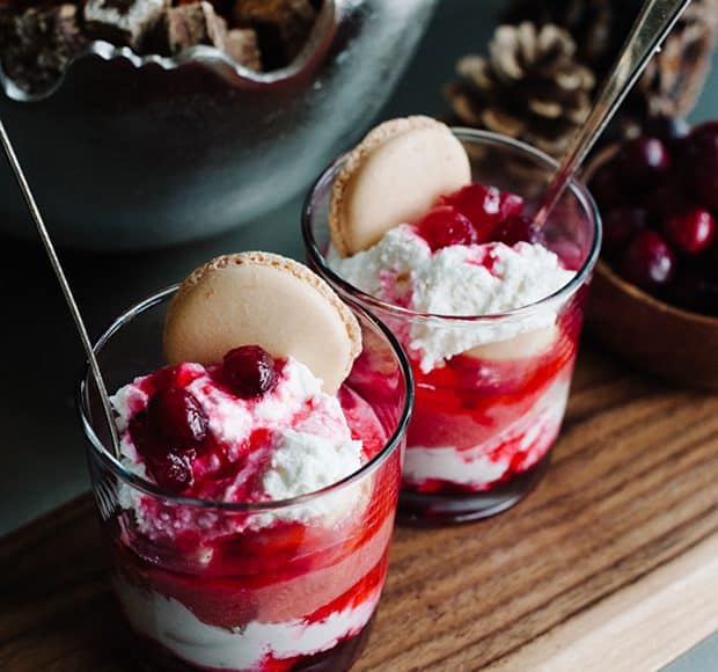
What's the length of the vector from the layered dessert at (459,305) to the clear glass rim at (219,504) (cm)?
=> Roughly 9.8 centimetres
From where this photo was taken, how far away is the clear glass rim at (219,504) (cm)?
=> Roughly 38.1 centimetres
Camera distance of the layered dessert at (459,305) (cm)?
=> Roughly 44.7 centimetres
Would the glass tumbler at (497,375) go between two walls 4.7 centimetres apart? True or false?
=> False
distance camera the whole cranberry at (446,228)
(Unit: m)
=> Roughly 0.460 metres
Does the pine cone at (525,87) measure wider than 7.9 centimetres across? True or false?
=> False
